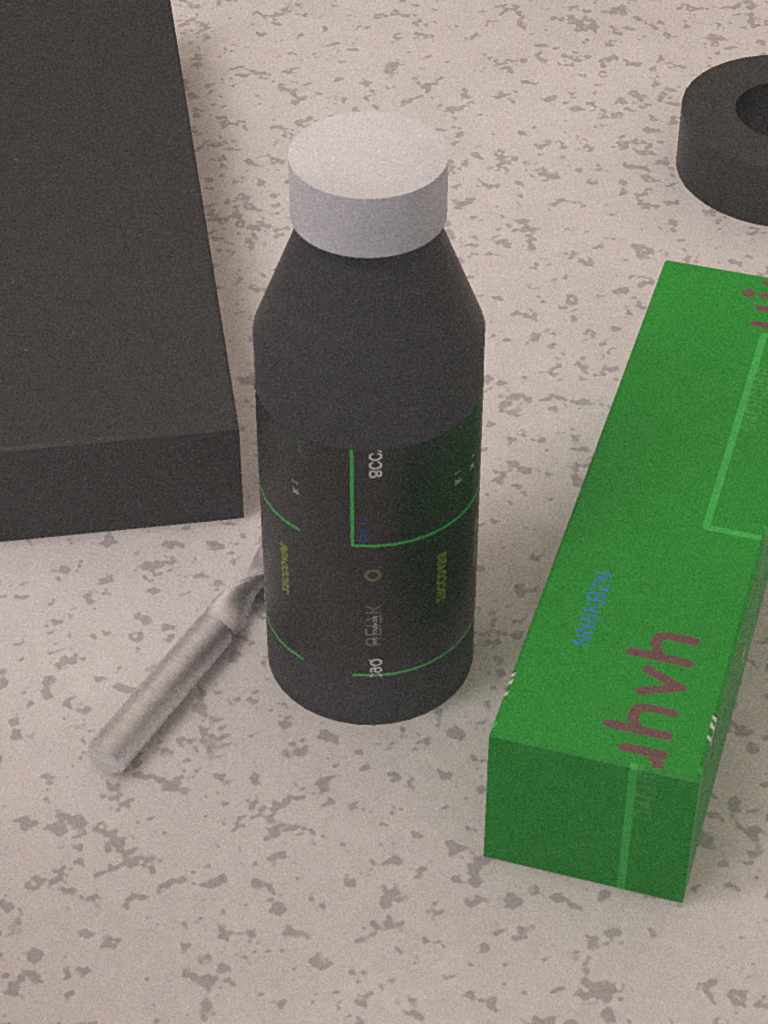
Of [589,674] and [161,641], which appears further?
[161,641]

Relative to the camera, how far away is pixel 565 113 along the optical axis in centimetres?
68.0

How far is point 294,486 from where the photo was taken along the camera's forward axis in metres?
0.455

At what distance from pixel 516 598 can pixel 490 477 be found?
4.3cm

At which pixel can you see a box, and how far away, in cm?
(645,606), 46.7 cm

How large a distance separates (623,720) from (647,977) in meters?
0.050

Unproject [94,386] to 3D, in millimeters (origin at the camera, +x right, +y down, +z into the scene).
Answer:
(-68, -30, 535)

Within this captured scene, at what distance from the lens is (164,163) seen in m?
0.607

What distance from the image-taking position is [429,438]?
1.455 ft

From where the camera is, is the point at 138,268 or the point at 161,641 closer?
the point at 161,641

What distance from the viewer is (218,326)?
55.3 centimetres

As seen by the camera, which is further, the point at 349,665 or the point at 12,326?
the point at 12,326

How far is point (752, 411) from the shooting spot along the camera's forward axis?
1.688 feet

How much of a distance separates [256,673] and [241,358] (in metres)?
0.115

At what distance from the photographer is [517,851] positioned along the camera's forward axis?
18.12 inches

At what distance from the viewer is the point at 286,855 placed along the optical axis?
46.6cm

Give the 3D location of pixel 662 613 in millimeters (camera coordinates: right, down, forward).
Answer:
(57, 21, 465)

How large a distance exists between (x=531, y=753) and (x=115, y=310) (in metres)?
0.179
